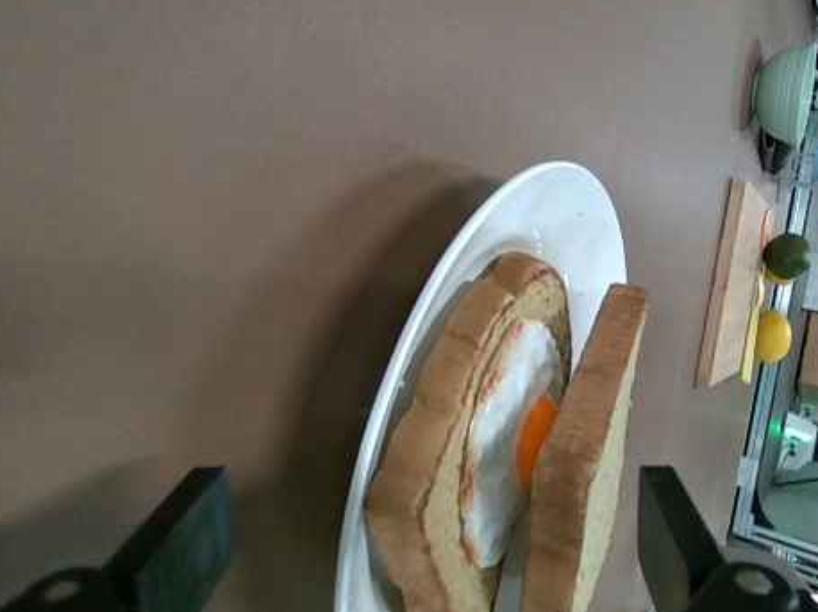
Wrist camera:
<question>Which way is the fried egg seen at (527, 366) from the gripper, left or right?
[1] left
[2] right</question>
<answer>2</answer>
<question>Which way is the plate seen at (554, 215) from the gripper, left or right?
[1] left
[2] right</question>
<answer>2</answer>
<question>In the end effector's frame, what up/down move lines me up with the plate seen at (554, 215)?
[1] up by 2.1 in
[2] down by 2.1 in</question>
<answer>1</answer>
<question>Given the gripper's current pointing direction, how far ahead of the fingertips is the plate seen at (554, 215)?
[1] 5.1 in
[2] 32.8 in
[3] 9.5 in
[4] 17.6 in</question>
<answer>1</answer>
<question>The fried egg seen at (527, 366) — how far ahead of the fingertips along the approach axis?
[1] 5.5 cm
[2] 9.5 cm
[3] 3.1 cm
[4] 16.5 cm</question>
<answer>2</answer>
